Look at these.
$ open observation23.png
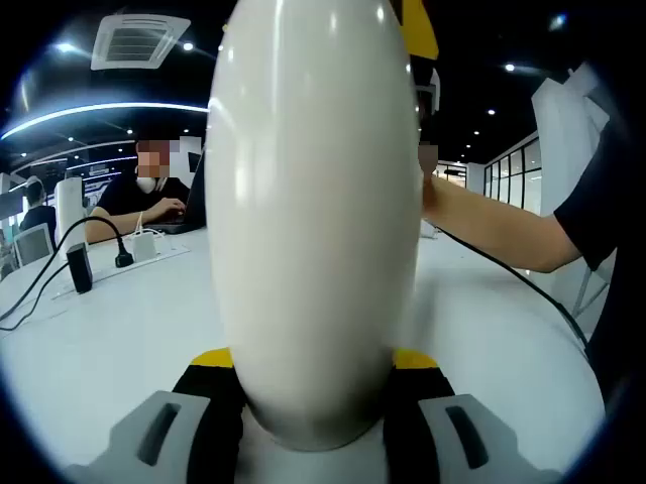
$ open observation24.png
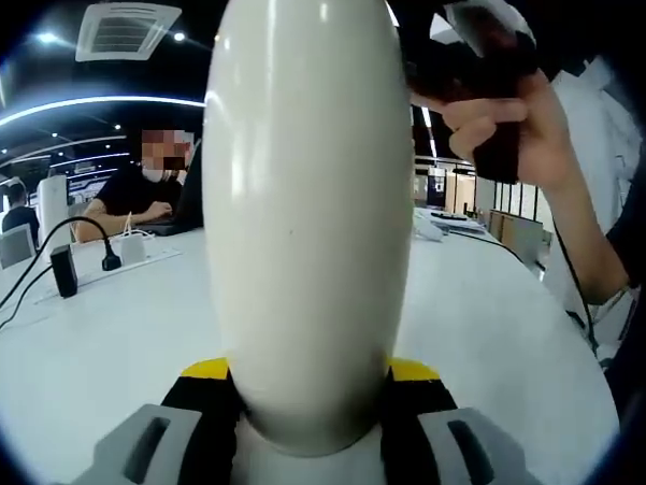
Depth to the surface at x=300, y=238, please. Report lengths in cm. 4.8 centimetres.
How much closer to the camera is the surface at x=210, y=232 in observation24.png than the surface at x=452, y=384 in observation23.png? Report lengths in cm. 2.0 centimetres.
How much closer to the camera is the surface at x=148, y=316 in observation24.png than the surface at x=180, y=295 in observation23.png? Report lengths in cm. 3.3 centimetres.
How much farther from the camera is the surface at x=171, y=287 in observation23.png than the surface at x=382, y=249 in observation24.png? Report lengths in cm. 12.7 centimetres.
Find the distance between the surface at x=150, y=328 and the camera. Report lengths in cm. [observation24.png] 12.3 centimetres.
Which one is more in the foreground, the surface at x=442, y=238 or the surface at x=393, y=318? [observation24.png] The surface at x=393, y=318.
